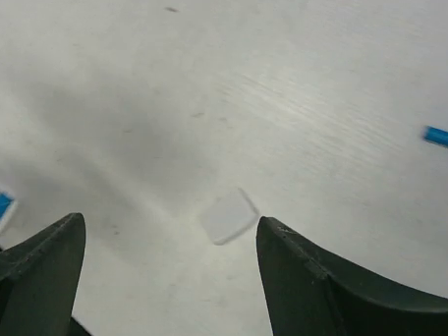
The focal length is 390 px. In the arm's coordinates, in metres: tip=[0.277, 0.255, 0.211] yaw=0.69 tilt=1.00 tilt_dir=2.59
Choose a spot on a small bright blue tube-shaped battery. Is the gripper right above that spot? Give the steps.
Small bright blue tube-shaped battery: at (435, 136)
Where the gripper would land: (280, 208)
Offset right in the picture ~ 0.116 m
Offset up in the picture ~ 0.056 m
Picture right, in the arm's axes = (cos(yaw), sin(yaw)) = (cos(0.69), sin(0.69)) = (0.771, 0.637)
Picture up, in the arm's axes = (-sin(yaw), cos(yaw)) = (-0.637, 0.771)
Move = offset right * picture right + offset up * picture up = 0.116 * (0.771, 0.637) + 0.056 * (-0.637, 0.771) = (0.054, 0.117) m
Goal = tip + move = (0.277, 0.255) + (0.054, 0.117) = (0.331, 0.372) m
Length of the move = sqrt(0.054**2 + 0.117**2) = 0.129 m
Lined up (within 0.02 m)? 0.129 >= 0.02, so no
